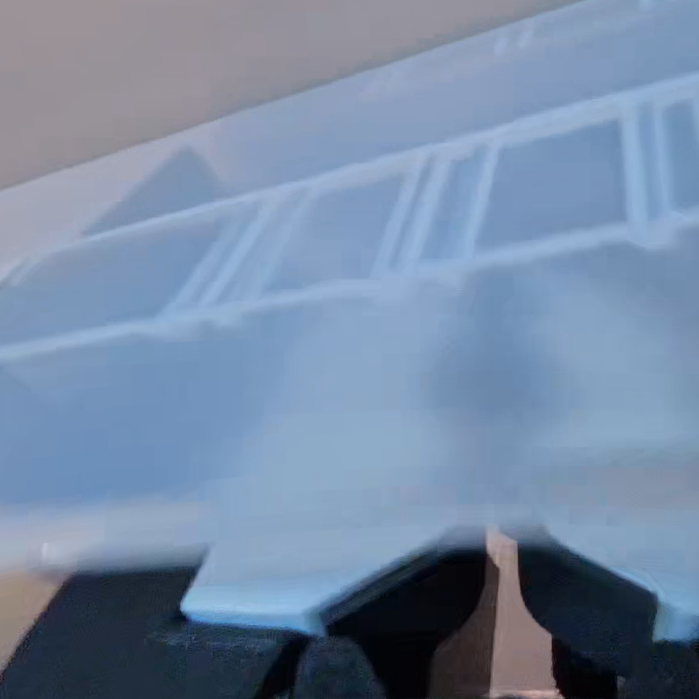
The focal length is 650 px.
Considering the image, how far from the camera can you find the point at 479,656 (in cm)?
20.3

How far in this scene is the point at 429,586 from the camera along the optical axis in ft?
0.23

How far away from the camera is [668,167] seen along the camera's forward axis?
0.169 ft

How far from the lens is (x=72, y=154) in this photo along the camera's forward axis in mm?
161

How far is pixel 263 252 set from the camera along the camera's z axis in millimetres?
80

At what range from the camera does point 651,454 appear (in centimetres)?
3.9

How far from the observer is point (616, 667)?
70mm

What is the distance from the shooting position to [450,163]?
2.93 inches
